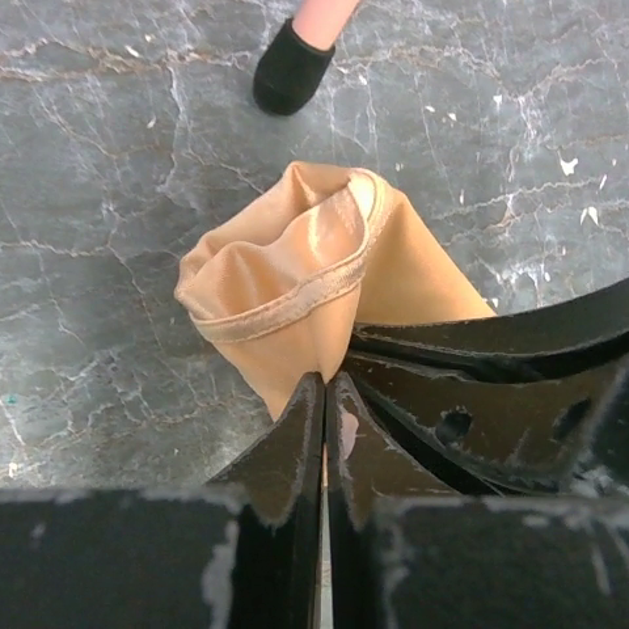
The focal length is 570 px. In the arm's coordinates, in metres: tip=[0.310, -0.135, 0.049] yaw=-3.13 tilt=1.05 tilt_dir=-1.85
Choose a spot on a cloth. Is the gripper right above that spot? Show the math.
Cloth: at (326, 261)
Going straight down, the gripper lands at: (326, 387)
Offset right in the image ~ -0.006 m
Offset up in the image ~ 0.031 m
Image right, in the arm's axes = (cos(yaw), sin(yaw)) = (cos(-3.13), sin(-3.13)) = (-1.000, -0.012)
Image up, in the arm's axes = (-sin(yaw), cos(yaw)) = (0.012, -1.000)
Move = offset right * image right + offset up * image up = -0.006 * (-1.000, -0.012) + 0.031 * (0.012, -1.000) = (0.006, -0.031) m
New position = tip + move = (0.310, -0.135) + (0.006, -0.031) = (0.316, -0.166) m
Length of the move = sqrt(0.006**2 + (-0.031)**2) = 0.032 m
Lined up (within 0.02 m)? 0.032 >= 0.02, so no
